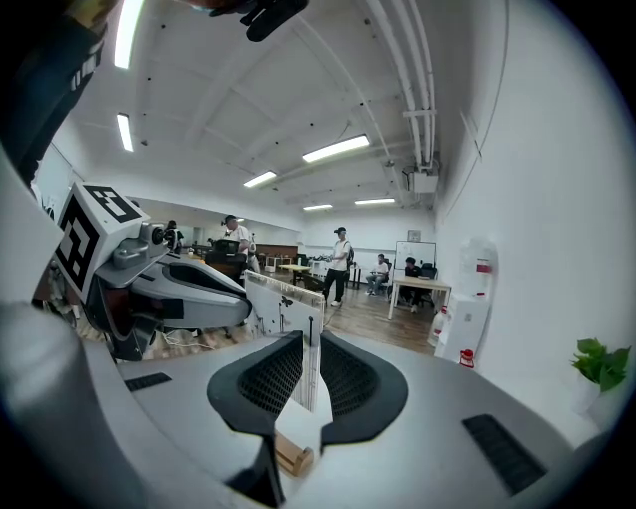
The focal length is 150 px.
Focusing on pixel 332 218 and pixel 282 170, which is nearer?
pixel 282 170

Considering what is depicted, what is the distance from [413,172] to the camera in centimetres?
235.3

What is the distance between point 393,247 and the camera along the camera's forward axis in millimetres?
4370

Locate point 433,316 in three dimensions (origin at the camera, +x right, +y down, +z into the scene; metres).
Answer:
(2.119, 1.134, 2.299)

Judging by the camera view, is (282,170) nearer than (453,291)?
No

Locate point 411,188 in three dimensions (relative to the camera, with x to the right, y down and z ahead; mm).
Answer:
(2018, -1425, 2852)

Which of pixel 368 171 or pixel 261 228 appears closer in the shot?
pixel 368 171

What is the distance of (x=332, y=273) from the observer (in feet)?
9.729

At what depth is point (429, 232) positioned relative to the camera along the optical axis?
381.9 cm

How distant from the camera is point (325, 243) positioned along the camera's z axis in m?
5.516

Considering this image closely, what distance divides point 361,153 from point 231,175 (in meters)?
3.645

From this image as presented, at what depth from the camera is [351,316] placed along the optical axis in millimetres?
2404

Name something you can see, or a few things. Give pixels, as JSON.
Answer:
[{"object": "holder", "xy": [291, 454]}, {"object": "card", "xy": [309, 377]}]

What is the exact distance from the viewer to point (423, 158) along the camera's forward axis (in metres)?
1.908

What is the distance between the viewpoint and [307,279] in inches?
108.70

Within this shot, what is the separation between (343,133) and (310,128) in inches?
23.75

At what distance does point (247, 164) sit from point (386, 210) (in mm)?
4270

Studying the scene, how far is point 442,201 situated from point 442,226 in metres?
0.534
